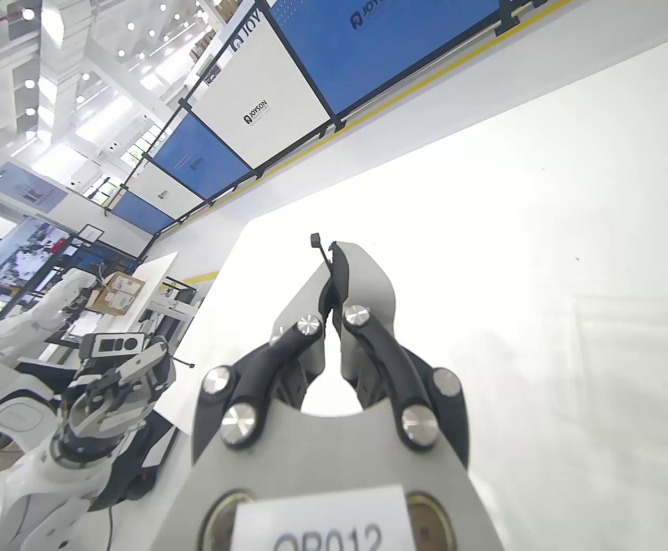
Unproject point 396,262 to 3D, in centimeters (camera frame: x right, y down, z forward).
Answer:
(8.0, 0.5, 36.7)

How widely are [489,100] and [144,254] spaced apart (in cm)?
550.6

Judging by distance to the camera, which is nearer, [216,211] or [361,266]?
[361,266]

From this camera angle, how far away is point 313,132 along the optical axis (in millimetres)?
2314

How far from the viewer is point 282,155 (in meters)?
2.57

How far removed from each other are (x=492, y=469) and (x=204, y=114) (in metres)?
2.99

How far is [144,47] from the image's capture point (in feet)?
13.42

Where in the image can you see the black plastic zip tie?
(318,248)

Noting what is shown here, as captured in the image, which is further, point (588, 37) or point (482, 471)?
point (588, 37)

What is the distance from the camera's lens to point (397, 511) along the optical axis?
45 mm

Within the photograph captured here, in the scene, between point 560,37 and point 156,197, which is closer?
point 560,37

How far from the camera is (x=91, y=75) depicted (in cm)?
385.4

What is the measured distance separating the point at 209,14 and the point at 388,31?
186.02 inches

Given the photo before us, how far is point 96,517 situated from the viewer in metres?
1.37

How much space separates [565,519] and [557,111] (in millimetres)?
460

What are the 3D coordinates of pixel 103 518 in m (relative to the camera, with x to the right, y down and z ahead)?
(-1.427, 1.532, 1.331)

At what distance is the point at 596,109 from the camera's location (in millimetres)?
306

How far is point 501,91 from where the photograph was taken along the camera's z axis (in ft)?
4.32
